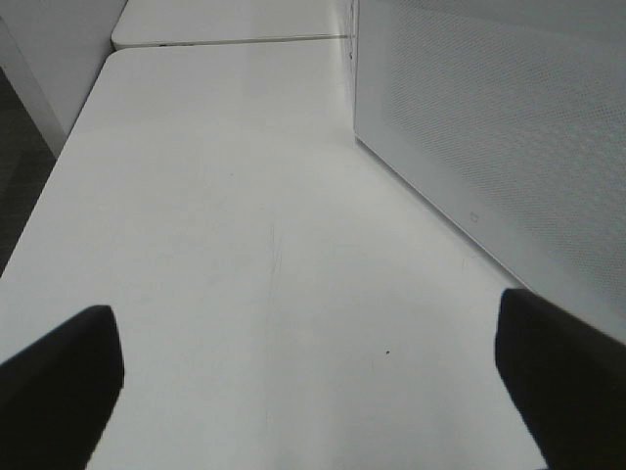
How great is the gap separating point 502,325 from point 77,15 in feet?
2.256

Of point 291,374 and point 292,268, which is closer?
point 291,374

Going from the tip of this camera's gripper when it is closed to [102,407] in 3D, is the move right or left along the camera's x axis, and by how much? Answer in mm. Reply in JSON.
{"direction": "left", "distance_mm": 47}

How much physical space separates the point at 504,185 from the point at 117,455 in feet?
1.124

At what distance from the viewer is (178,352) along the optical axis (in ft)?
1.278

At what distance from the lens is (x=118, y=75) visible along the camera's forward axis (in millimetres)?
672

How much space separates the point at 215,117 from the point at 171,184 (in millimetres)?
120

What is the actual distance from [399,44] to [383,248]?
0.179m

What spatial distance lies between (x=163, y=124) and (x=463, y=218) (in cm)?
37.1

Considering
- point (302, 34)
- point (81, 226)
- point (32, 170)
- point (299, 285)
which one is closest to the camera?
point (299, 285)

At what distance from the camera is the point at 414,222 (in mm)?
467

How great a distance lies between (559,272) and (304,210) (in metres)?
0.233

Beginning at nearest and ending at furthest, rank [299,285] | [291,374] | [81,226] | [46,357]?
[46,357]
[291,374]
[299,285]
[81,226]

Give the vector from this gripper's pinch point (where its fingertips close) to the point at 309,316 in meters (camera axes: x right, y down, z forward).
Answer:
(-0.001, 0.055, 0.284)

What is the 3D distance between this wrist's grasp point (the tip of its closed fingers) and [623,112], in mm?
242

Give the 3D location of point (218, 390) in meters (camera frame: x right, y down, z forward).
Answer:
(-0.070, 0.134, 0.368)

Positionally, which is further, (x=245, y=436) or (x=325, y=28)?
(x=325, y=28)

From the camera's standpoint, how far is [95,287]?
0.437 metres

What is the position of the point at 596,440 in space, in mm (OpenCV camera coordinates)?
(50, 40, 85)

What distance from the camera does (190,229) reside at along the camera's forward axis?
47.7 centimetres

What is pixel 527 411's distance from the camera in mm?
109

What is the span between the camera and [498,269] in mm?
427

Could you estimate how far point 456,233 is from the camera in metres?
0.457

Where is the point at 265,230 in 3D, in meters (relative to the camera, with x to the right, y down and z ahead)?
(-0.045, 0.017, 0.471)

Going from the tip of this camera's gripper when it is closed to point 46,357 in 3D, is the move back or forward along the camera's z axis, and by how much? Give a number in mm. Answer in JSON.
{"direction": "back", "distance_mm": 29}

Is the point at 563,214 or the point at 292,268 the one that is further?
the point at 292,268

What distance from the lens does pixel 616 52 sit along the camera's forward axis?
0.257 m
